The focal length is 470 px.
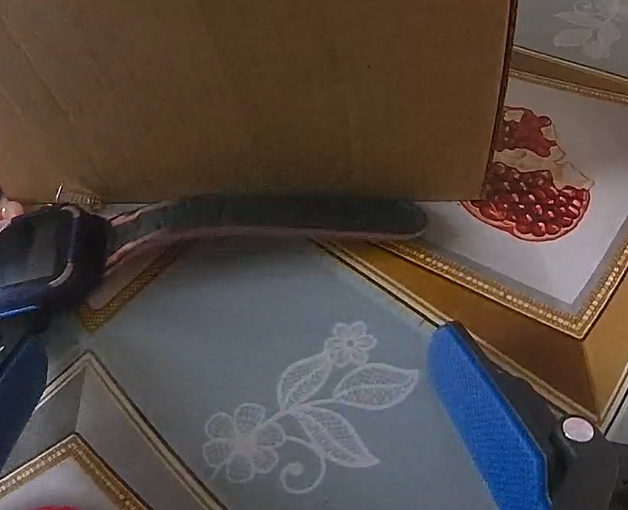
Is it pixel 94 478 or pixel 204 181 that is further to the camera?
pixel 204 181

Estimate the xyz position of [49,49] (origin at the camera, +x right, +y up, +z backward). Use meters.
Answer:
(-0.117, 0.092, -0.172)

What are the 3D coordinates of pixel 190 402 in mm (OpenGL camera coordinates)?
(-57, -73, -215)

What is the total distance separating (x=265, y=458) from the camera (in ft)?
0.646

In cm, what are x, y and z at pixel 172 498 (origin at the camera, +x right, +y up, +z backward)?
(-6.0, -11.5, -19.0)

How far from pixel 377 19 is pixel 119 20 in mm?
103

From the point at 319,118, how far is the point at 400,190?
6.5 cm

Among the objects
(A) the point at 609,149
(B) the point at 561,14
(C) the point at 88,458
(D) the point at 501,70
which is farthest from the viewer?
(B) the point at 561,14

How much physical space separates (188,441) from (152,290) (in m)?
0.089

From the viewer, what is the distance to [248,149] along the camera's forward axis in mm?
228

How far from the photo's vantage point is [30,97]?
0.651 feet

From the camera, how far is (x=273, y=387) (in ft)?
0.702

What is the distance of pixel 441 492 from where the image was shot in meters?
0.178

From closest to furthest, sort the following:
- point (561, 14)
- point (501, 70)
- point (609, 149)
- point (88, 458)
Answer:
point (501, 70) → point (88, 458) → point (609, 149) → point (561, 14)

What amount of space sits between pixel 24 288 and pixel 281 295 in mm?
130

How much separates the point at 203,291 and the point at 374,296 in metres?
0.090

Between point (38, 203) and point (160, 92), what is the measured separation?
160 mm

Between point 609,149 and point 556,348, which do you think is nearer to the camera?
point 556,348

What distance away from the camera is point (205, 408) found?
21.2 centimetres

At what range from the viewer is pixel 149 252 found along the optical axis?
10.38 inches

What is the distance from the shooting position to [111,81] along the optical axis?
0.190 meters

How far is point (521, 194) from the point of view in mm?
246

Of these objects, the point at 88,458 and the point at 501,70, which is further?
the point at 88,458
